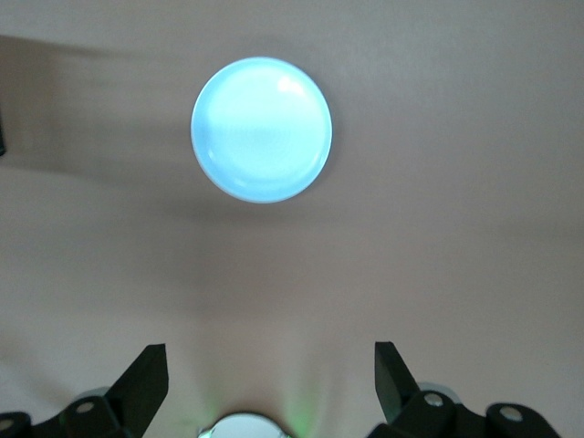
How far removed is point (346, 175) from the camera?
19.41 inches

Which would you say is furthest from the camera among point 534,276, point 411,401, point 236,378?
point 236,378

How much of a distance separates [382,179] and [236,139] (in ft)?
0.683

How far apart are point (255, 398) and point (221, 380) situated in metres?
0.072

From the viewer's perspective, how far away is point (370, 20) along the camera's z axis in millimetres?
425

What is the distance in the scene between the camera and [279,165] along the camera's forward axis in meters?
0.486

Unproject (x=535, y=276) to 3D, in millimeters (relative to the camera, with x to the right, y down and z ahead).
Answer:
(367, 85, 534)

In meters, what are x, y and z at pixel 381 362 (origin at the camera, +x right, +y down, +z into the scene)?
(0.034, 0.055, 0.135)

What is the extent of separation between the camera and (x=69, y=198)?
1.703ft

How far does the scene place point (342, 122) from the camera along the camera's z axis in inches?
18.46

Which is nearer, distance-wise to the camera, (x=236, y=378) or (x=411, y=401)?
(x=411, y=401)

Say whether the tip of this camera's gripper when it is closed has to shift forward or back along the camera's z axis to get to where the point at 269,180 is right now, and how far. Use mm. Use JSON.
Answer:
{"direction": "forward", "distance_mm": 328}

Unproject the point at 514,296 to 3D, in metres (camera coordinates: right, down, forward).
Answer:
(0.344, 0.118, 0.548)

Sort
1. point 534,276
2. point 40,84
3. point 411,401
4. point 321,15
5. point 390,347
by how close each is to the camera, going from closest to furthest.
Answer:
1. point 411,401
2. point 390,347
3. point 321,15
4. point 40,84
5. point 534,276

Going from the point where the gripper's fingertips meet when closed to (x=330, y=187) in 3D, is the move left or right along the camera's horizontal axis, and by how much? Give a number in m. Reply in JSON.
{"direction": "right", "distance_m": 0.062}

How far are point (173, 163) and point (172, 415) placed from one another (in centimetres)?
48.4

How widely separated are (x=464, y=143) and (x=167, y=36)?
410 mm

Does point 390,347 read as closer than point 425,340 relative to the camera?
Yes

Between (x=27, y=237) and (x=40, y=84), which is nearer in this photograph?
(x=40, y=84)

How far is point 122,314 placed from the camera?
1.926 ft

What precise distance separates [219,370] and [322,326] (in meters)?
0.205

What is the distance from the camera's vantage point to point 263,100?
456mm

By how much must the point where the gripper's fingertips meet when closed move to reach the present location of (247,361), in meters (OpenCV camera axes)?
(-0.070, 0.186, 0.447)

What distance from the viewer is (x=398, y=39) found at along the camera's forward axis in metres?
0.432

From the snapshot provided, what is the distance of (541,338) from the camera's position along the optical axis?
22.56 inches

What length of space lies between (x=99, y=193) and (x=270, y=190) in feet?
0.834

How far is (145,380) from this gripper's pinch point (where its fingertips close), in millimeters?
56
